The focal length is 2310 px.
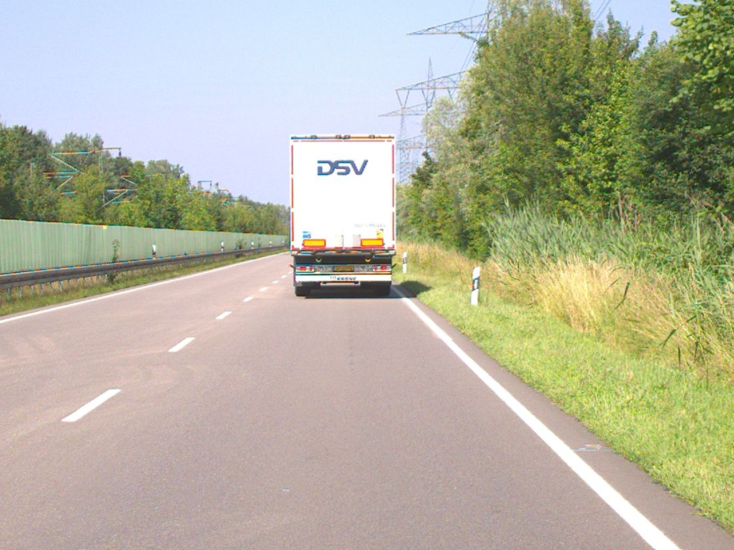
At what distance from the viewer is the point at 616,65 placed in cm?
6686

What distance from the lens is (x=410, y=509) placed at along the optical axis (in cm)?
1292

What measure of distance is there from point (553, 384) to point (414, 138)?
32.2 metres

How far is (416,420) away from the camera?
1909 centimetres

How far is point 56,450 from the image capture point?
16.4 meters

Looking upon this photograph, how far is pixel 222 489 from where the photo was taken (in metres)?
13.9

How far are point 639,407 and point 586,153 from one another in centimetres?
5108

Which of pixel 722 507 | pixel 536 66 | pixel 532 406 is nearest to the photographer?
pixel 722 507

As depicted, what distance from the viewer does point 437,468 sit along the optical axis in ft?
49.9

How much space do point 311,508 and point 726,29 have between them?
767 inches

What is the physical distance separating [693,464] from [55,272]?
41481 millimetres

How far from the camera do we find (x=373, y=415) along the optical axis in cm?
1952

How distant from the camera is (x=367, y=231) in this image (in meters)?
55.2

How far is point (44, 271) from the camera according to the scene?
5232 centimetres

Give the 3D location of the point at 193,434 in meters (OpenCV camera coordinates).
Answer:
(-1.33, 1.21, 17.64)

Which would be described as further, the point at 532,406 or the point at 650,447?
the point at 532,406

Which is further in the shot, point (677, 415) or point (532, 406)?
point (532, 406)

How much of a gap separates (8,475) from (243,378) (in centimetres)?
987

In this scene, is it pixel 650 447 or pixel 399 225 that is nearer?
pixel 650 447

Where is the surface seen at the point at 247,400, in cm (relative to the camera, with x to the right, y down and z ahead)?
(-109, 115, 2115)

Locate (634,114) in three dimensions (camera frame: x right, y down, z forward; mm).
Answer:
(6588, -3933, 56885)

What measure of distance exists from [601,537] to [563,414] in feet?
26.5

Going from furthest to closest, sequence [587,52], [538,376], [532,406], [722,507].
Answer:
[587,52] → [538,376] → [532,406] → [722,507]
